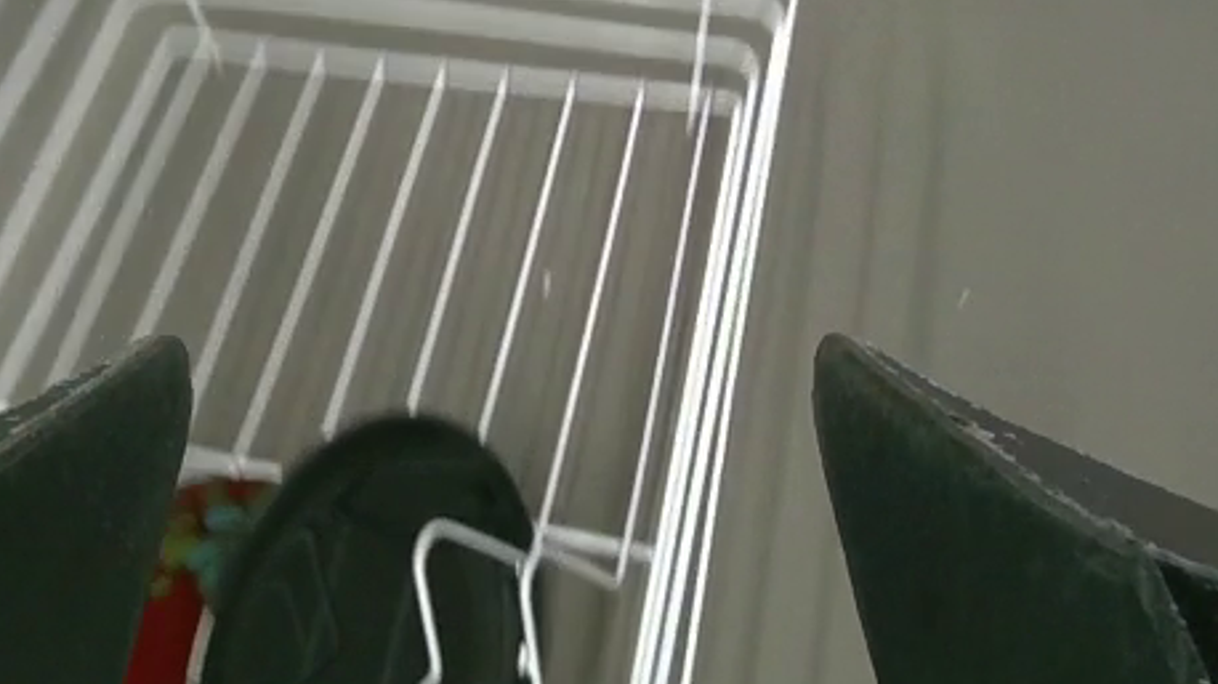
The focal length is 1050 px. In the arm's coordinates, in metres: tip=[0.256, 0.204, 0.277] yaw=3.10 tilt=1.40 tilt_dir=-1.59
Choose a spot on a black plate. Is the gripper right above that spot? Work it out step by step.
Black plate: pixel (317, 648)
Spot straight below the gripper: (603, 636)
Offset right in the picture ≈ -0.073 m
Offset up in the picture ≈ -0.017 m
Picture right, in the arm's axes = (cos(yaw), sin(yaw)) = (cos(3.10), sin(3.10)) = (-0.999, 0.042)
Picture up, in the arm's axes = (-sin(yaw), cos(yaw)) = (-0.042, -0.999)
Move = offset right × picture right + offset up × picture up = -0.073 × (-0.999, 0.042) + (-0.017) × (-0.042, -0.999) = (0.074, 0.014) m
Target = tip + move = (0.256, 0.204) + (0.074, 0.014) = (0.330, 0.218) m
Distance to move = √(0.074² + 0.014²) = 0.075 m
Lined up (within 0.02 m)? 0.075 ≥ 0.02, so no
